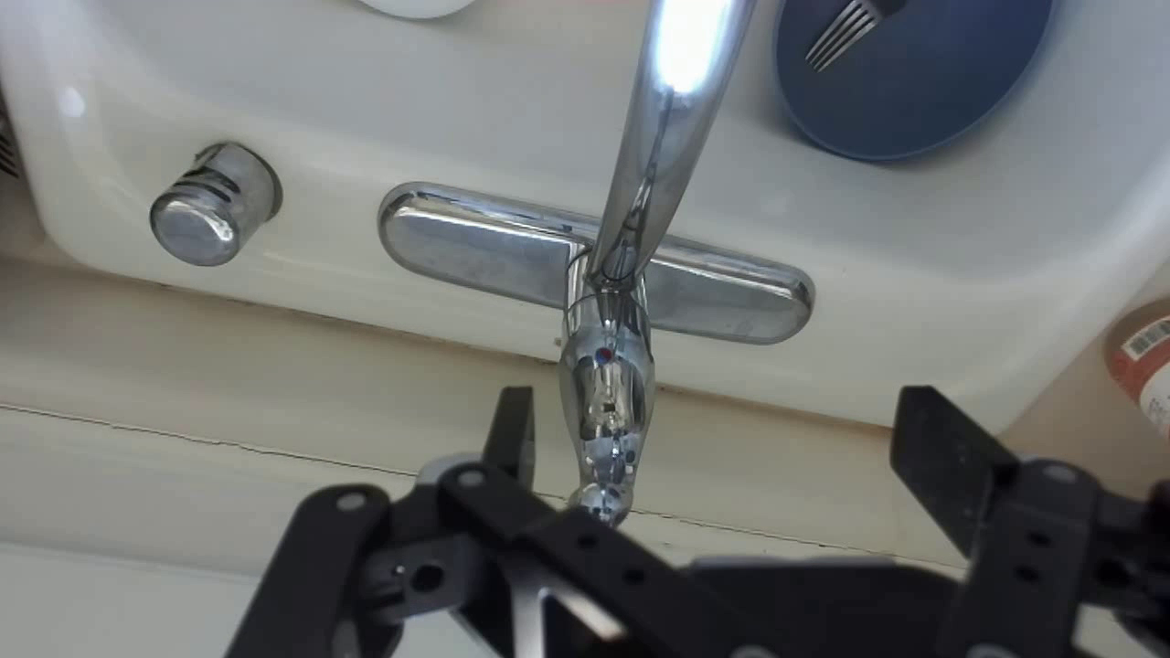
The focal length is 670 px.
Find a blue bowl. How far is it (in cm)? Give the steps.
Position in the image: (923, 90)
Endpoints: (777, 81), (1016, 81)
Apparent size = 1016 - 777 = 239 px
Real size ≈ 17.0 cm
Distance from the camera = focal length × real size / apparent size = 670 × 17.0 / 239 = 47.7 cm
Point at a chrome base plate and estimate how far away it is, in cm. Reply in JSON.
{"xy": [488, 249], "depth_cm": 37.9}
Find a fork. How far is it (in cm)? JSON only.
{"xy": [842, 37], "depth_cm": 48.1}
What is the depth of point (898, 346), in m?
0.417
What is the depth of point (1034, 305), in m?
0.400
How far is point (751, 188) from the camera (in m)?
0.362
